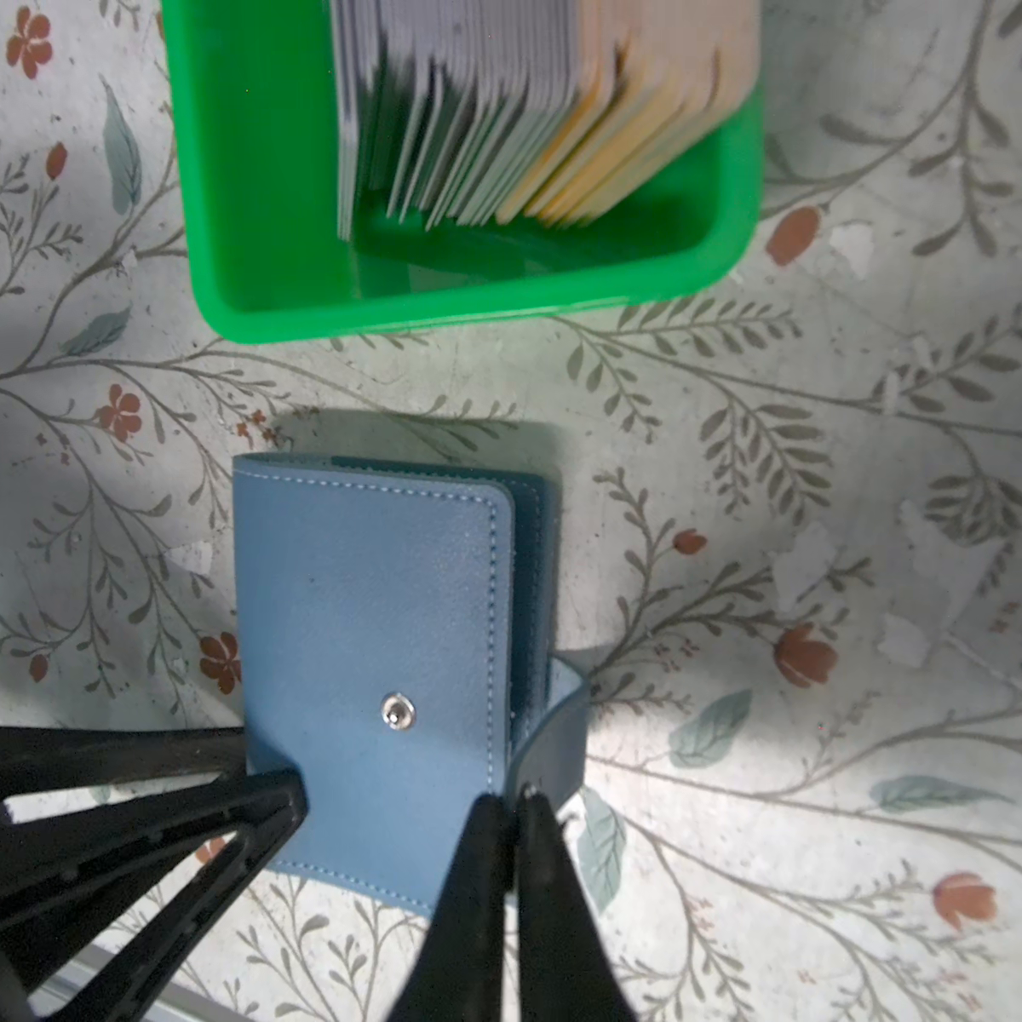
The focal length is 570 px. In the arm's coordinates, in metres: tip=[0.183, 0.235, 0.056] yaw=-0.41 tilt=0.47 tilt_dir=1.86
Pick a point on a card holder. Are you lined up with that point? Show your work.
Card holder: at (370, 636)
Spot straight below the gripper: (562, 712)
Error right in the image ≈ -0.042 m
Error up in the image ≈ 0.018 m
Image right, in the arm's axes = (cos(yaw), sin(yaw)) = (cos(-0.41), sin(-0.41)) = (0.917, -0.399)
Image up, in the arm's axes = (-sin(yaw), cos(yaw)) = (0.399, 0.917)
Move = error right × image right + error up × image up = -0.042 × (0.917, -0.399) + 0.018 × (0.399, 0.917) = (-0.031, 0.033) m
Goal = tip + move = (0.183, 0.235) + (-0.031, 0.033) = (0.152, 0.268) m
Distance to move = √((-0.031)² + 0.033²) = 0.045 m
Lined up (within 0.02 m)? 0.045 ≥ 0.02, so no
